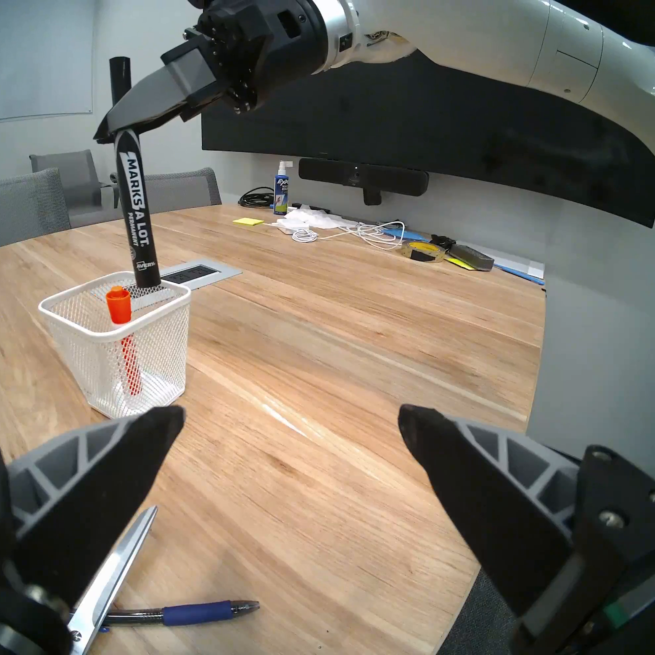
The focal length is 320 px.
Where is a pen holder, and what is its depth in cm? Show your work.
Location: (167, 348)
Edges: (65, 365), (188, 322)
Span in the image = √((188 - 65)² + (365 - 322)²) = 130 px
Actual span ≈ 11.2 cm
Depth = focal length × actual span / span in the image = 320 × 11.2 / 130 = 27.6 cm
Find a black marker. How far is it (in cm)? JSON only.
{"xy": [137, 206], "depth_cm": 21.9}
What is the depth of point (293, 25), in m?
0.193
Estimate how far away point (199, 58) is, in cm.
18.5
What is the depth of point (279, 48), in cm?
19.4
